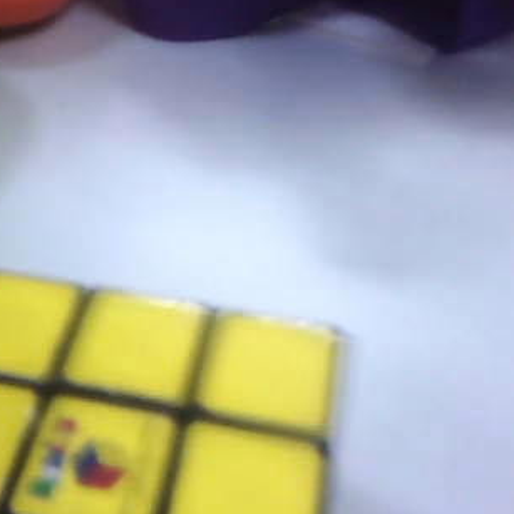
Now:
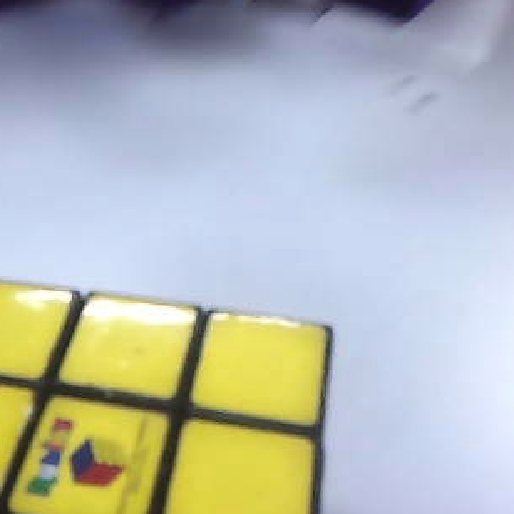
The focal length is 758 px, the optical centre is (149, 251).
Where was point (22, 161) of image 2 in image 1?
[221, 229]
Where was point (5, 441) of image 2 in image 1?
moved
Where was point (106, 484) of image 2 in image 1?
moved
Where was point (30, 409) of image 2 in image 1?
moved
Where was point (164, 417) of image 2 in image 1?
moved
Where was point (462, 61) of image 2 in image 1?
out of view
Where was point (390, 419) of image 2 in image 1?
out of view
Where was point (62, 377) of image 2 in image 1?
moved
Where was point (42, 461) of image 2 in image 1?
moved
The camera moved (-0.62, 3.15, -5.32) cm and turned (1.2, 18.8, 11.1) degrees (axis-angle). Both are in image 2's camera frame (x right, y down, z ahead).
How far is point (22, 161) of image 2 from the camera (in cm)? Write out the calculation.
Same point in image 1: (221, 229)
Lens distortion: small
Without the rotation = (221, 229) rotated by (-1.2, -18.8, -11.1) degrees = (-34, 255)
Shift in y = 255 - 161 = 94 px
Pixels from centre = 255 - 251 = 4 px
Depth = (focal length × move down - pixels from centre × move ahead) / shift = (758 × 3.15 - 4 × (-5.32)) / 94 = (2387.7 - (-21.28)) / 94 = 2408.98 / 94 = 25.6 cm
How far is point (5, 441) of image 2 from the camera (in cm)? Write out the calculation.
Same point in image 1: it moved, so can't triangulate
Depth by eye ≈ 9.6 cm
